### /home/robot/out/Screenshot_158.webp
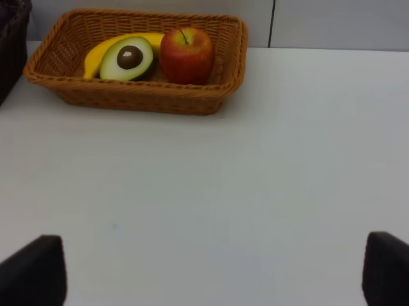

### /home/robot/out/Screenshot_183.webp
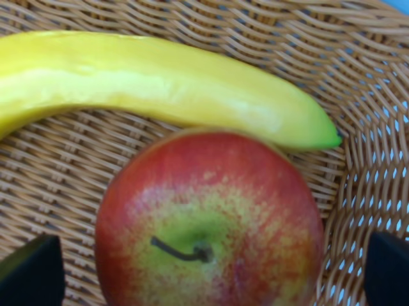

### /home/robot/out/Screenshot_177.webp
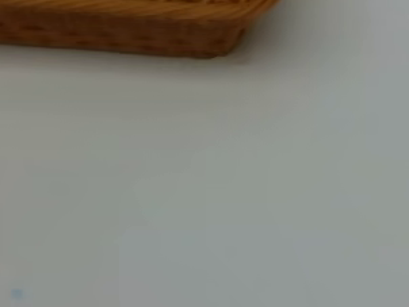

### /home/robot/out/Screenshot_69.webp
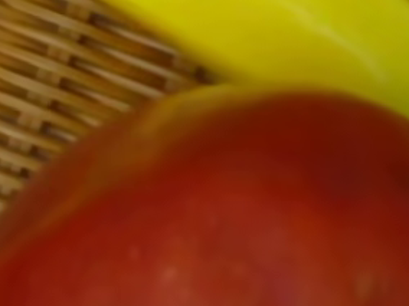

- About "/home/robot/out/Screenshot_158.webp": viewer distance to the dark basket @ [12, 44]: 22.0in.
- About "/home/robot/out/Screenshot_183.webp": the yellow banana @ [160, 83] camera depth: 6.1in.
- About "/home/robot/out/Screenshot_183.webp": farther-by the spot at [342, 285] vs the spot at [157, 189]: 2.6in.
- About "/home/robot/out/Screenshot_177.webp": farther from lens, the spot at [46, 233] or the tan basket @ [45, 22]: The tan basket @ [45, 22].
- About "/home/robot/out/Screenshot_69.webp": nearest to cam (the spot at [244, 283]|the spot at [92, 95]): The spot at [244, 283].
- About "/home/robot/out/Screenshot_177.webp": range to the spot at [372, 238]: 18.7in.
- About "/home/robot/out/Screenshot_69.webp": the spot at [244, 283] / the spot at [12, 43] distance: 4.7in.
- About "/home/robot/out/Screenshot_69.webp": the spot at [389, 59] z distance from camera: 6.0in.
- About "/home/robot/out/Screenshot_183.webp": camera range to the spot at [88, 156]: 7.3in.
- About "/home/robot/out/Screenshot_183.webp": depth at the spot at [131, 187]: 4.7in.
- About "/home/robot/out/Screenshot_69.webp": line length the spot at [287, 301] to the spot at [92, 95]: 4.5in.
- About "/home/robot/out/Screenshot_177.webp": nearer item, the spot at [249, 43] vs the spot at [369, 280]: The spot at [369, 280].
